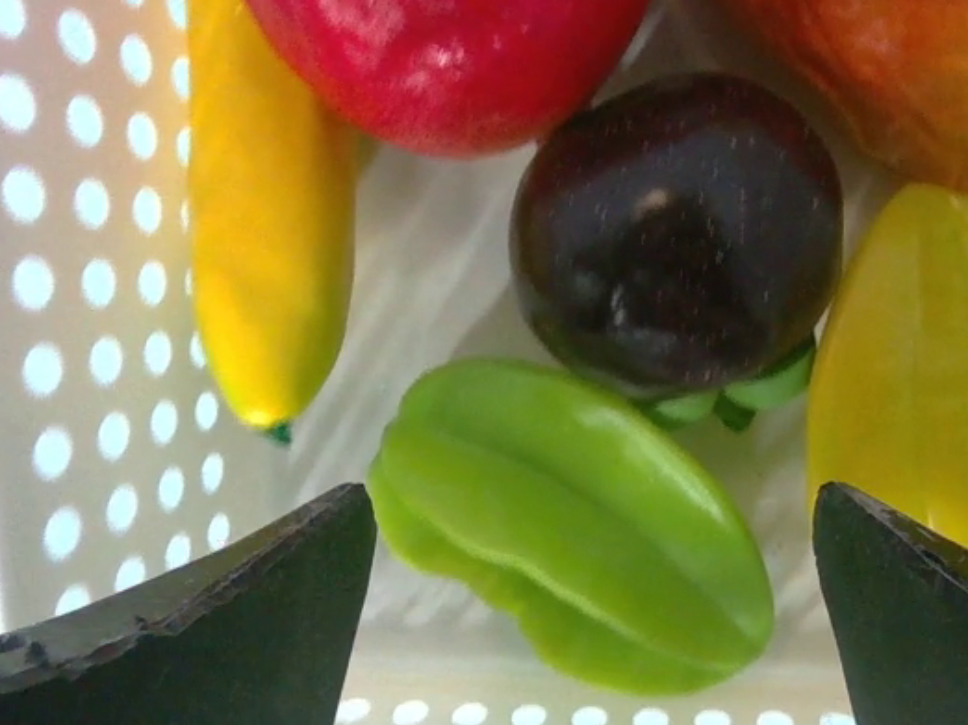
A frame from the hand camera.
1. After mirroring the image left-to-right, is the yellow banana on the left or right side? Format: JSON
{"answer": "right"}
2. Which gripper side, left or right, should face away from the yellow banana for a sideways push, as the camera sees it? Format: JSON
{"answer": "right"}
